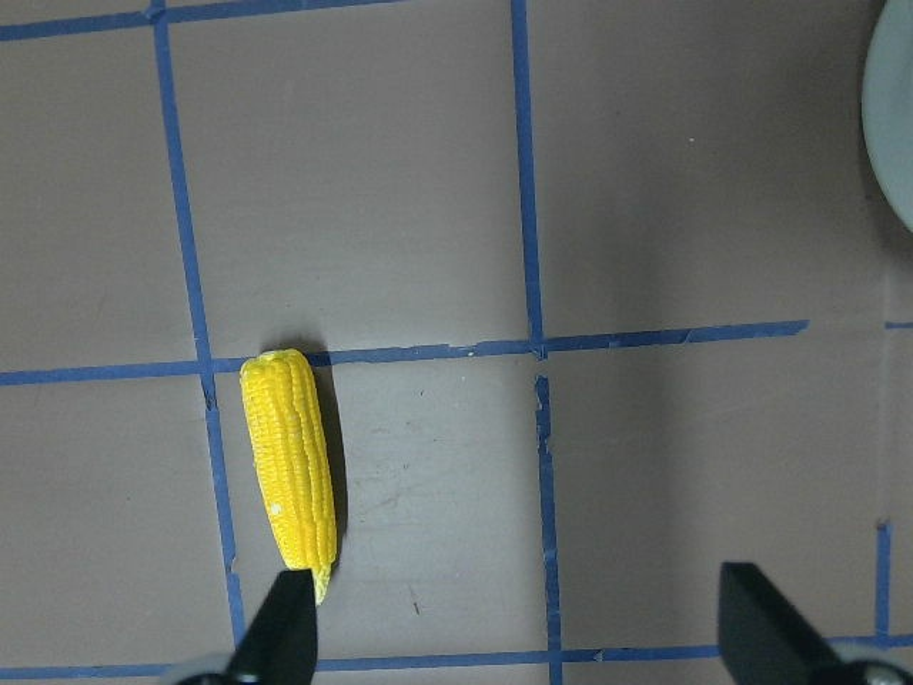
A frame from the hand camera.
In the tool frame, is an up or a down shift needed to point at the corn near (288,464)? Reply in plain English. Move the gripper down.
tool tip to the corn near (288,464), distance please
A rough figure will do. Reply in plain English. 32 centimetres in a straight line.
